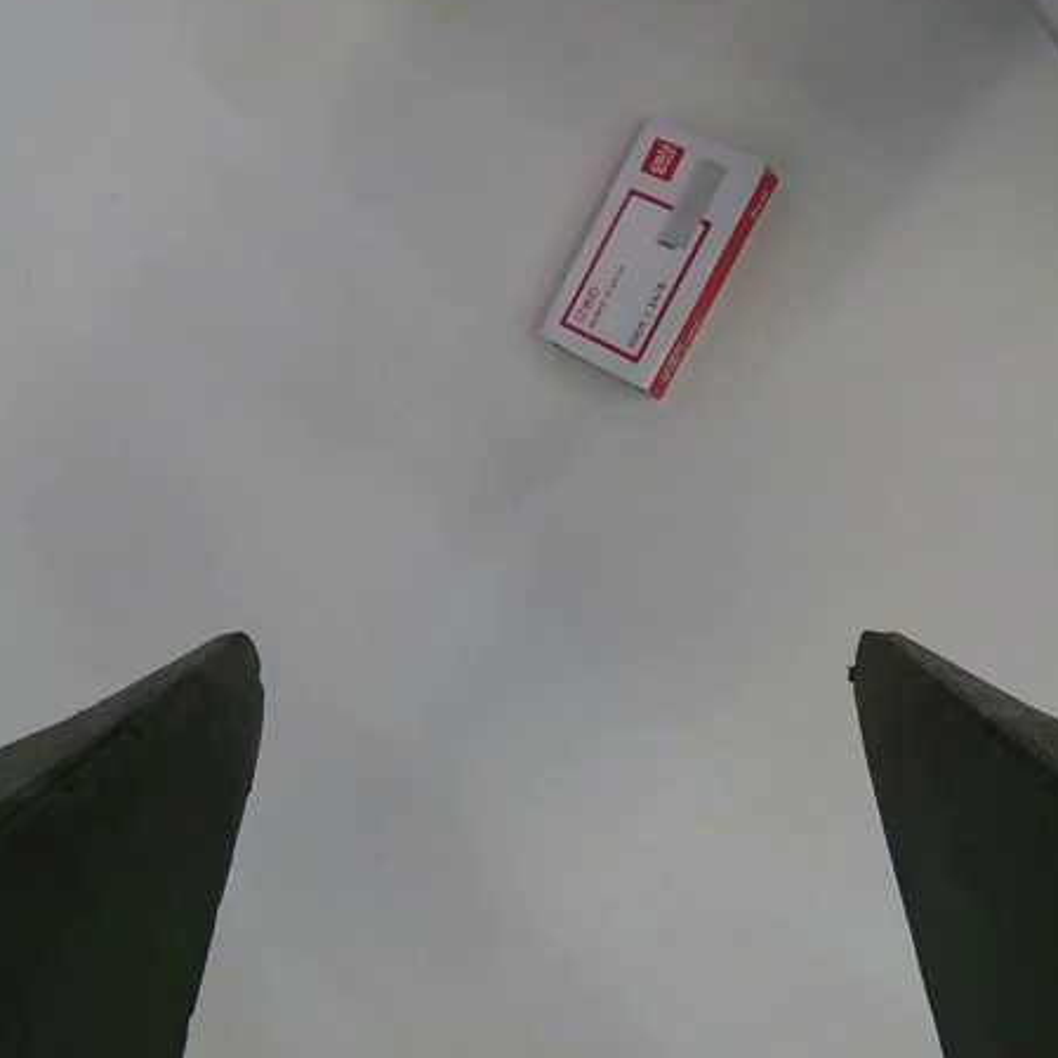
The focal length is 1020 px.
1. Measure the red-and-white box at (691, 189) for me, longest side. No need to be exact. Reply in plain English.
The estimated length of the red-and-white box at (691, 189) is 7 cm.
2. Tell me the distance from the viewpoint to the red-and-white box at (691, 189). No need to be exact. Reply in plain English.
The camera sees the red-and-white box at (691, 189) at a depth of 28 cm.
